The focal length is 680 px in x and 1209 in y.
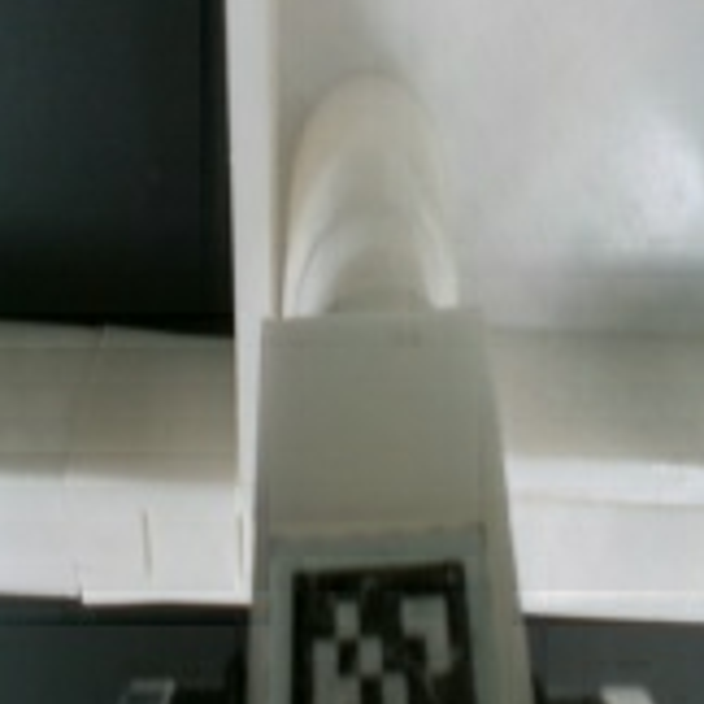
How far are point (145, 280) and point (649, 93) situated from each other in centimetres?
11.2

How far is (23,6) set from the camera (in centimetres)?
13.7

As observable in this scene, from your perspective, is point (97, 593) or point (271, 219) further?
point (97, 593)

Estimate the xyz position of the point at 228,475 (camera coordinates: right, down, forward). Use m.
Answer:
(-0.026, 0.015, 0.142)

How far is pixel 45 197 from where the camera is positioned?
151mm

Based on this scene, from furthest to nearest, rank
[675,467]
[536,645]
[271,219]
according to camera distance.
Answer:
[536,645], [675,467], [271,219]

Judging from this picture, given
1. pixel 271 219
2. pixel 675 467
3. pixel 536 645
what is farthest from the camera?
pixel 536 645

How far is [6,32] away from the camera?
5.45 inches

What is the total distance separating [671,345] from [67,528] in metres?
0.137

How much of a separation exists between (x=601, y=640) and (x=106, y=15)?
0.539ft

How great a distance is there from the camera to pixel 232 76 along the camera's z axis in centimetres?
11.2

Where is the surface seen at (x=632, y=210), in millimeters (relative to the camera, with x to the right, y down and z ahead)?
(61, -17, 152)

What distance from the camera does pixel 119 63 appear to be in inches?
5.55

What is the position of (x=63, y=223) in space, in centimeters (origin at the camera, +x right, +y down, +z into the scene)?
(-6.4, -1.6, 15.3)

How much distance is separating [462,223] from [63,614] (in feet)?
0.426

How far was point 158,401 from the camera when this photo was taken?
0.497 ft

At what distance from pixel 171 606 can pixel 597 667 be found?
0.417ft

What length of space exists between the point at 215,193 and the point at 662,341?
0.105 meters

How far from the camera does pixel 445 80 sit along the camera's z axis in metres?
0.141

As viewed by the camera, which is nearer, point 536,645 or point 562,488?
point 562,488

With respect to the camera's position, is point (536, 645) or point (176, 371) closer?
point (176, 371)

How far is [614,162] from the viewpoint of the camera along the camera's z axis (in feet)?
0.486

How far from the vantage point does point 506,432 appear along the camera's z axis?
0.471 feet
